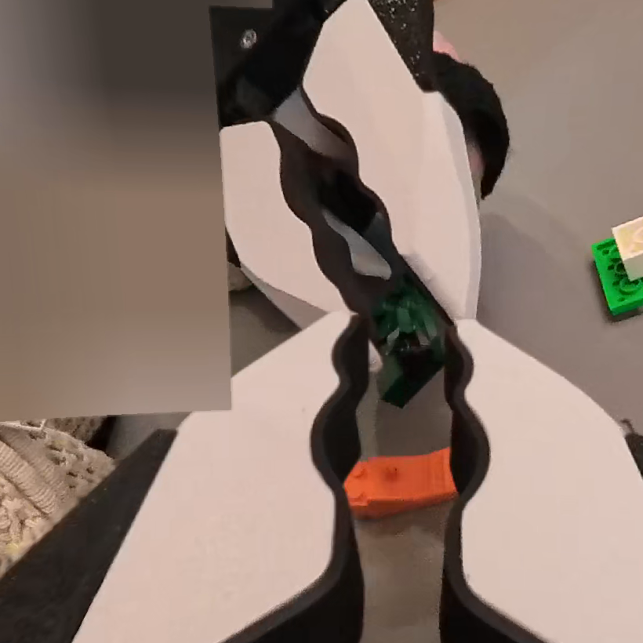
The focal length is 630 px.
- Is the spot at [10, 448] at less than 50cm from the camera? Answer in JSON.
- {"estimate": true}
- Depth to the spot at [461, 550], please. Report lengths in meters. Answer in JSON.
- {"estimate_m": 0.072}
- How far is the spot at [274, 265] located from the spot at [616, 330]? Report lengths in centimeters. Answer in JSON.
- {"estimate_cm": 10.7}
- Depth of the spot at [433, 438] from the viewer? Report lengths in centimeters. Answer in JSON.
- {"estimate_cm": 20.2}
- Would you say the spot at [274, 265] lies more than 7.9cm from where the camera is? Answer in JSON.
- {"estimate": true}
